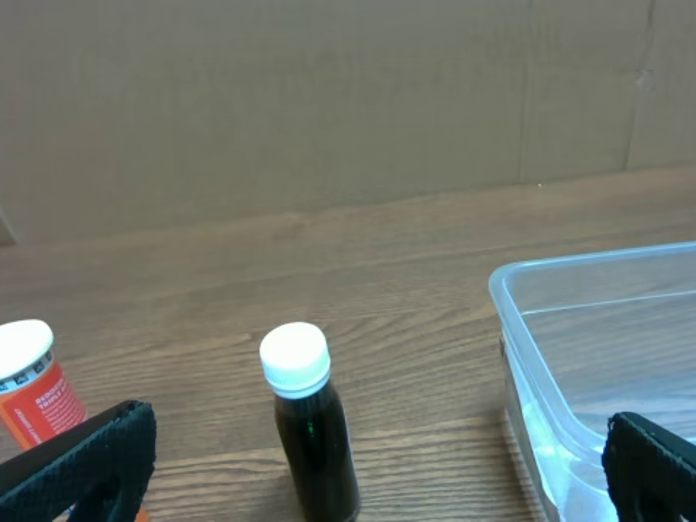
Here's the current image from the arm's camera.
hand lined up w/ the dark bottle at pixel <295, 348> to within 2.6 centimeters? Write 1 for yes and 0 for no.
0
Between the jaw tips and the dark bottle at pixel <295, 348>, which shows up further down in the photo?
the jaw tips
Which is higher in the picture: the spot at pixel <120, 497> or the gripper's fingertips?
the gripper's fingertips
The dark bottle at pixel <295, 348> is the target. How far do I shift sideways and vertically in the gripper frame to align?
left by 3.6 centimeters, then down by 5.3 centimeters
